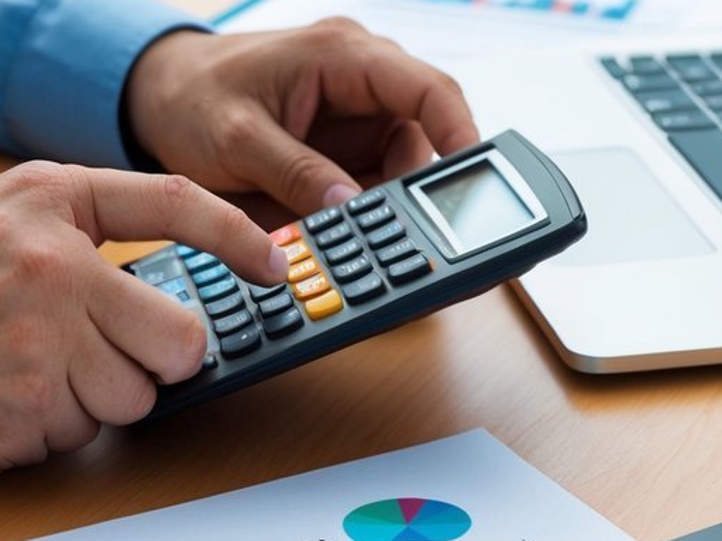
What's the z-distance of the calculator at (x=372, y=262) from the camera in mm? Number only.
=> 902
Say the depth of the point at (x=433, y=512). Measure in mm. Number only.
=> 866
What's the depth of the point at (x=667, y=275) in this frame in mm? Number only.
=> 967
